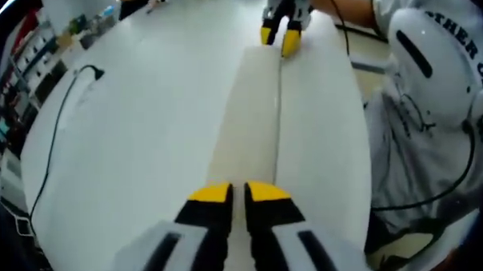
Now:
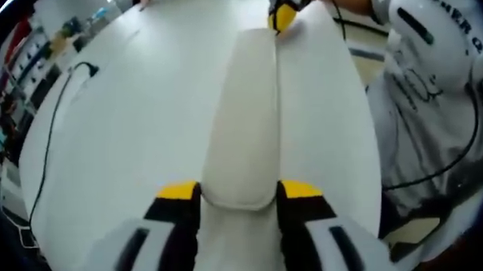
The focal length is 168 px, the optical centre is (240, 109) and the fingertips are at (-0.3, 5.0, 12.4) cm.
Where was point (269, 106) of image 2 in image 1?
[271, 122]
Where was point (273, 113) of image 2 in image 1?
[273, 127]
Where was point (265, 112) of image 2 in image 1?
[266, 128]
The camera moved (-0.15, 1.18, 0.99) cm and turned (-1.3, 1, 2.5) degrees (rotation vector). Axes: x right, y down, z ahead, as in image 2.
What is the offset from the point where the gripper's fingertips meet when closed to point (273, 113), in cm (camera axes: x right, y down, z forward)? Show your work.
In image 1: (273, 127)
Lens distortion: small
With the camera's turn undone = (273, 127) rotated by (1.3, -1, -2.5) degrees = (271, 122)
Shift in y = 122 - 113 = 9 px, too small to triangulate
Depth by eye: about 15.3 cm
Right of the camera = (x - centre x) * depth / focal length = (273 - 240) * 15.3 / 168 = 3.0 cm
Down from the camera = (y - centre y) * depth / focal length = (113 - 109) * 15.3 / 168 = 0.4 cm
Offset = (right, down, depth) - fingertips = (3.0, 0.4, 15.3) - (-0.3, 5.0, 12.4) = (3.3, -4.6, 2.9) cm
Would closing now pinch that exact spot? no
